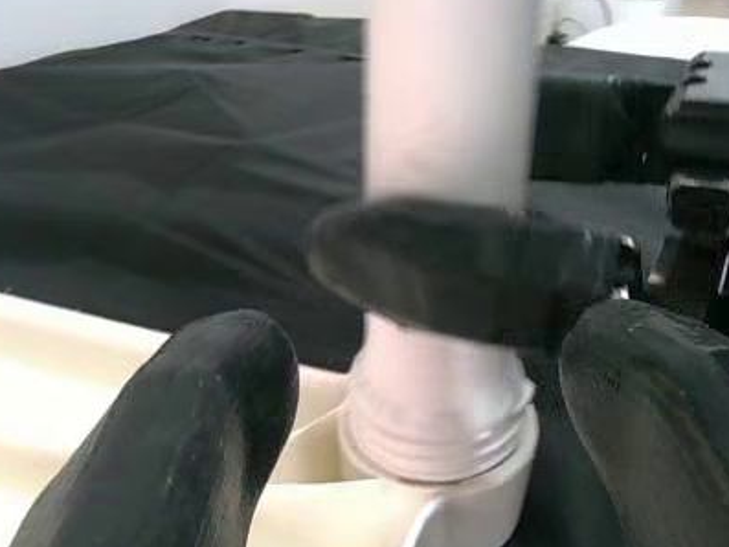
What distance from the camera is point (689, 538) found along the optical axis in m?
0.07

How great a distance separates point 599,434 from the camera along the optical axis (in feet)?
0.29

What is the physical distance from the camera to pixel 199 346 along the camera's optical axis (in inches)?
3.36

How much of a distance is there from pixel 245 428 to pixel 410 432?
103 millimetres

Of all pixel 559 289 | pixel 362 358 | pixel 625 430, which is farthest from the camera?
pixel 362 358

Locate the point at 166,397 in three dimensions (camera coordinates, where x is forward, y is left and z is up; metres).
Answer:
(0.071, 0.019, -0.012)

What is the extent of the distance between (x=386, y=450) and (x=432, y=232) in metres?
0.07

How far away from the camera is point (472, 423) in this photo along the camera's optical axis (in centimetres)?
17.5

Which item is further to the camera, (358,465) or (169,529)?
(358,465)

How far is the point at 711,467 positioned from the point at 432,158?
0.10m

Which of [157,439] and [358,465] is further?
[358,465]

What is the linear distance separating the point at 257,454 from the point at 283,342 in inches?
0.74

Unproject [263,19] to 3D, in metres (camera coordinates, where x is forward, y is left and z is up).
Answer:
(0.737, 0.098, 0.248)

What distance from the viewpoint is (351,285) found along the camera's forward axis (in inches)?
5.75

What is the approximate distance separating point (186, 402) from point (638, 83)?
0.14 m

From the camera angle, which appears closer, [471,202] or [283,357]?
[283,357]

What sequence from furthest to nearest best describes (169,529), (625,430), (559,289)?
(559,289) > (625,430) > (169,529)

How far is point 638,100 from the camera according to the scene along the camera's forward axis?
6.53 inches

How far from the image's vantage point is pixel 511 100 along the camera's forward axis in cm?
15.0

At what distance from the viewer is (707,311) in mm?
144

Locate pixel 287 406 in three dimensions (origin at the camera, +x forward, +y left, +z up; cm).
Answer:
(9.8, 1.0, -1.7)

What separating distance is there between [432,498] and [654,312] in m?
0.10

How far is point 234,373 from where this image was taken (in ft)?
0.26
